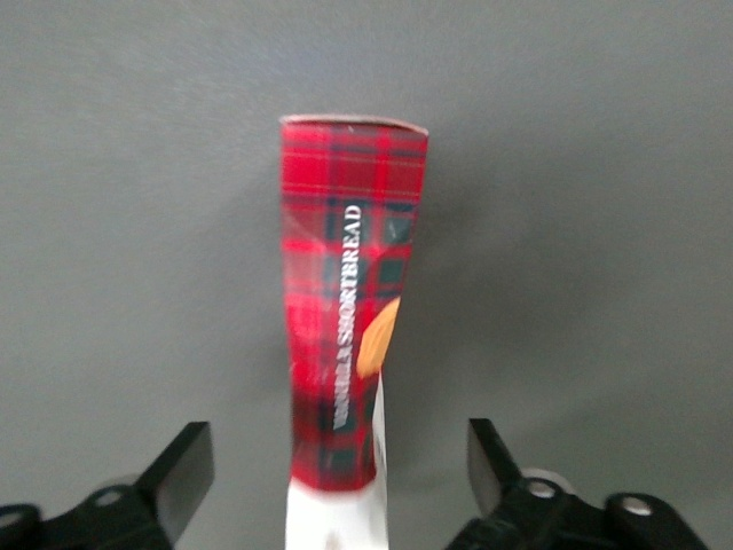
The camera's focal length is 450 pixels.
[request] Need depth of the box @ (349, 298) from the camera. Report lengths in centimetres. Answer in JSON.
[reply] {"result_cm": 14}
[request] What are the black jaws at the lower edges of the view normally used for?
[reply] Gripping and holding objects.
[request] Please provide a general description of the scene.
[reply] A narrow box with a red and dark tartan design and the words "Vanilla Shortbread" lies against a plain grey surface. The lower part of the box is white. Two black gripper jaws are visible at the lower left and lower right of the view.
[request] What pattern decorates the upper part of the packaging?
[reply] A tartan plaid pattern.
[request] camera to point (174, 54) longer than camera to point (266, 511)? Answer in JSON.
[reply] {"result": false}
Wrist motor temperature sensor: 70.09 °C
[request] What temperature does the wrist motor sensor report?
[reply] The wrist motor sensor reports 70.09 °C.
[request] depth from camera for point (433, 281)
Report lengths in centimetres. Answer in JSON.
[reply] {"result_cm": 24}
